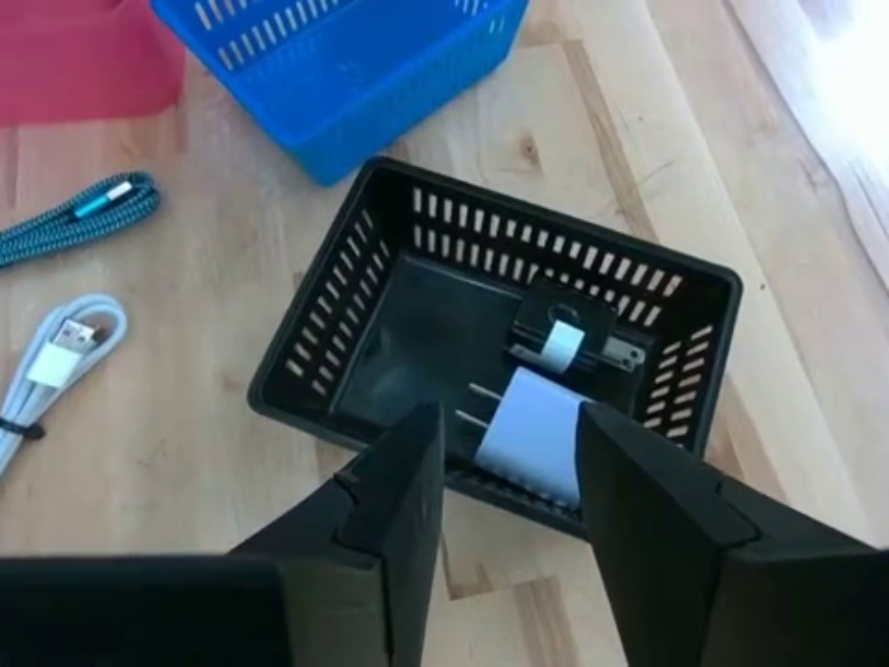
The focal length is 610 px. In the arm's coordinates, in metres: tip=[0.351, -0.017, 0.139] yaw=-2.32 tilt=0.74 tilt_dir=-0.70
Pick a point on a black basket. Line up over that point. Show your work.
Black basket: pixel (338, 343)
Spot straight below the gripper: (509, 496)
Gap right in the picture: about -0.069 m
Gap up in the picture: about 0.064 m
Picture right, in the arm's axes = (cos(yaw), sin(yaw)) = (cos(-2.32), sin(-2.32)) = (-0.681, -0.732)
Picture up, in the arm's axes = (-sin(yaw), cos(yaw)) = (0.732, -0.681)
Move = gap right * picture right + gap up * picture up = -0.069 * (-0.681, -0.732) + 0.064 * (0.732, -0.681) = (0.094, 0.007) m
New position = tip + move = (0.351, -0.017) + (0.094, 0.007) = (0.445, -0.010) m
Length of the move = sqrt(0.094^2 + 0.007^2) = 0.094 m
Already lined up (within 0.02 m)? 0.094 >= 0.02, so no
